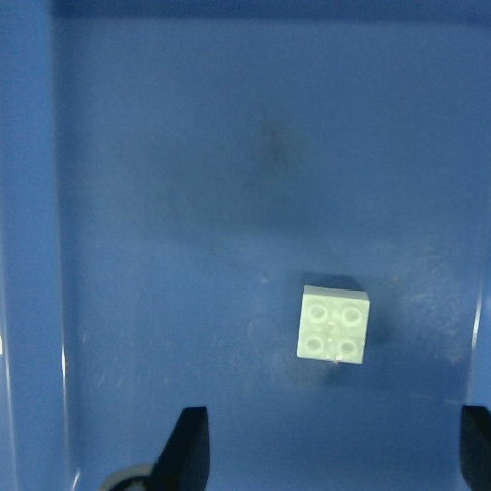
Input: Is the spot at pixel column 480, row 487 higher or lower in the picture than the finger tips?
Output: Lower.
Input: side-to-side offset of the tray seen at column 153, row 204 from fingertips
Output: 0.096 m to the left.
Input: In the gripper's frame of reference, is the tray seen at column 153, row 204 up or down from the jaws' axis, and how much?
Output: 0.070 m up.
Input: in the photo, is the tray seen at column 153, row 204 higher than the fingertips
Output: Yes.
